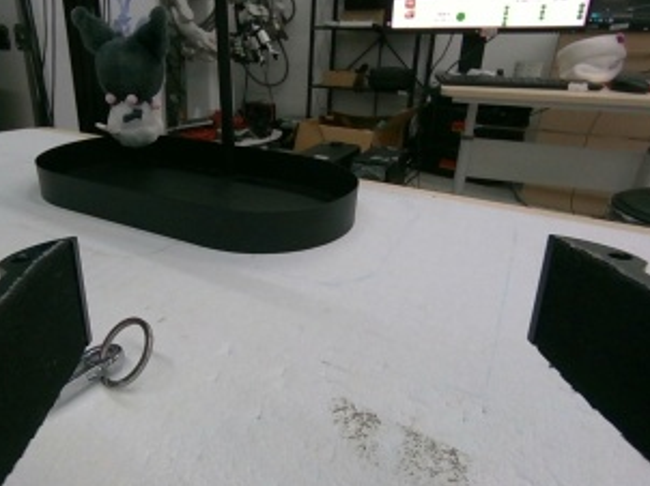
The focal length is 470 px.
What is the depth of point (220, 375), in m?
0.199
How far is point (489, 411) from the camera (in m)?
0.181
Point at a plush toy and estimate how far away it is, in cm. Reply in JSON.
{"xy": [130, 56], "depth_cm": 42.5}
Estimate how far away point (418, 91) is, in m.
2.938
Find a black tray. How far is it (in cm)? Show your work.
Location: (239, 198)
Edge pixels: (40, 172), (353, 214)
Apparent size = sqrt((353 - 40)**2 + (214 - 172)**2) = 316 px
Real size ~ 25.4 cm
Distance from the camera = focal length * real size / apparent size = 470 * 25.4 / 316 = 37.8 cm
